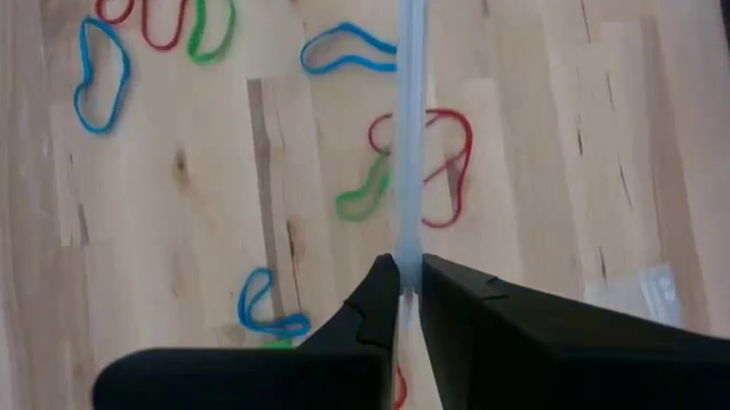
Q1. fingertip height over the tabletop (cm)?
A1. The fingertips are 14.6 cm off the tabletop.

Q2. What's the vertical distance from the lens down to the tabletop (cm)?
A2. The lens's height over the tabletop is 25.5 cm.

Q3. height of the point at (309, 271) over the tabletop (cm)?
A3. Relative to the tabletop, the height of the point at (309, 271) is 0.0 cm.

